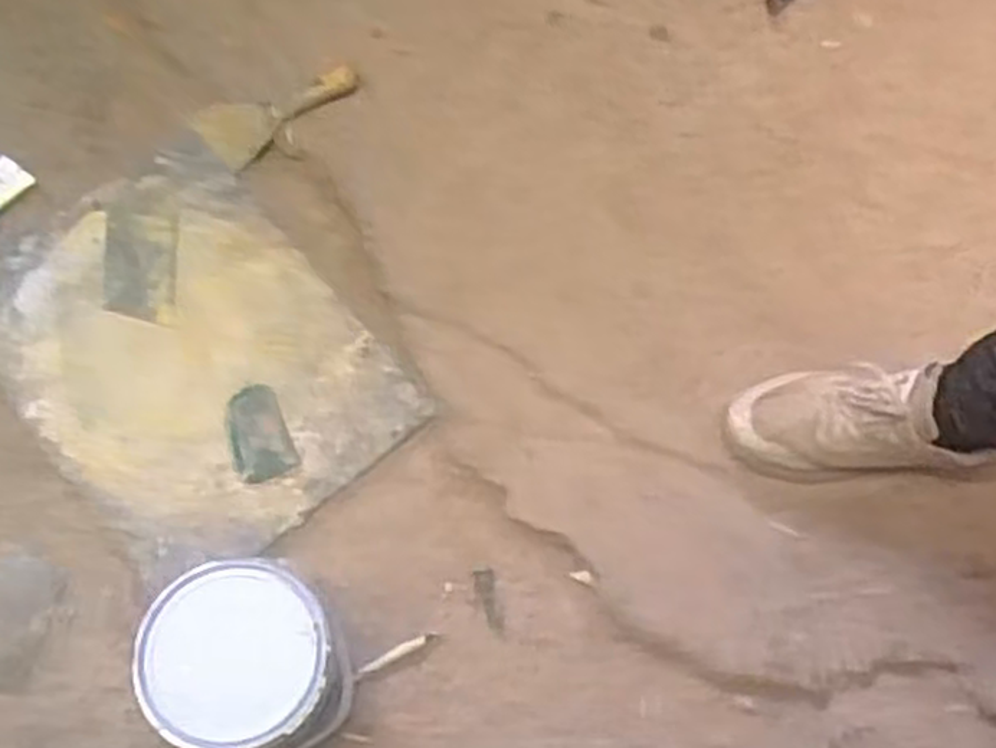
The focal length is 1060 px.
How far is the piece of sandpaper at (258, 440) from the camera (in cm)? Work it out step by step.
Edges: (239, 390), (273, 479)
Actual size ≈ 9.5 cm
Size in the image = √((273 - 239)² + (479 - 390)²) = 95 px
Distance = focal length × actual size / size in the image = 1060 × 9.5 / 95 = 106.0 cm
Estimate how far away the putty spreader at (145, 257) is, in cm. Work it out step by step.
Edges: (143, 211), (136, 318)
Actual size ≈ 11.4 cm
Size in the image = √((143 - 136)² + (318 - 211)²) = 107 px
Distance = focal length × actual size / size in the image = 1060 × 11.4 / 107 = 112.9 cm
